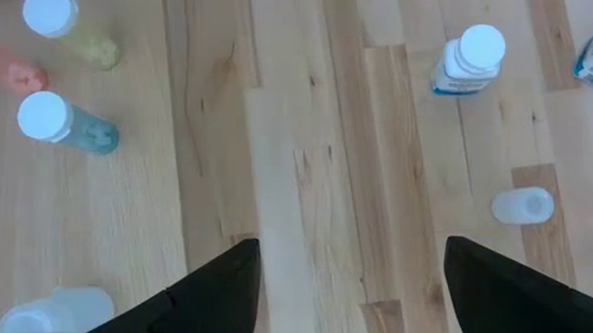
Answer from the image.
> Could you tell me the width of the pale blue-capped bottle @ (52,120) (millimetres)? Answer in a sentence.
In reality, the pale blue-capped bottle @ (52,120) is 22mm wide.
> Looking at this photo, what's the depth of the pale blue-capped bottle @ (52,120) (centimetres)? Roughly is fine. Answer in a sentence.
From where the picture was taken, the pale blue-capped bottle @ (52,120) is about 22cm away.
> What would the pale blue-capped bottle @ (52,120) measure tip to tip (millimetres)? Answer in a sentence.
The length of the pale blue-capped bottle @ (52,120) is about 63mm.
